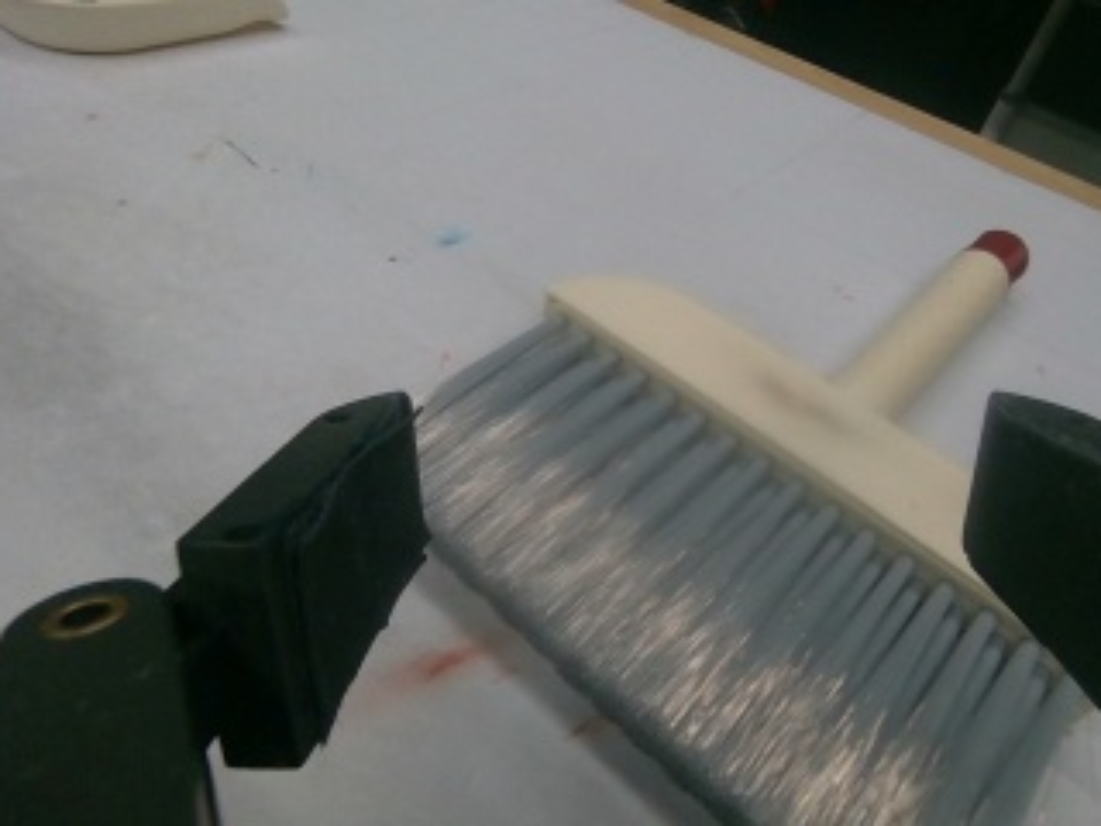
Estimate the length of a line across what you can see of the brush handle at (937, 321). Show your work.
Physical size ≈ 2.1 cm
Edges: (915, 300), (962, 346)
Apparent size = sqrt((962 - 915)^2 + (346 - 300)^2) = 66 px
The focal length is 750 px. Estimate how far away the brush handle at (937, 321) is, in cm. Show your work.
Depth = focal length * physical size / apparent size = 750 * 2.1 / 66 = 23.9 cm
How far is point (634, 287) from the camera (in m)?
0.209
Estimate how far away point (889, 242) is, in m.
0.306
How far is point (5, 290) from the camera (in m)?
0.195
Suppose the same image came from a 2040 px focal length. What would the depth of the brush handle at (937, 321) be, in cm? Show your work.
Depth = focal length * physical size / apparent size = 2040 * 2.1 / 66 = 64.9 cm
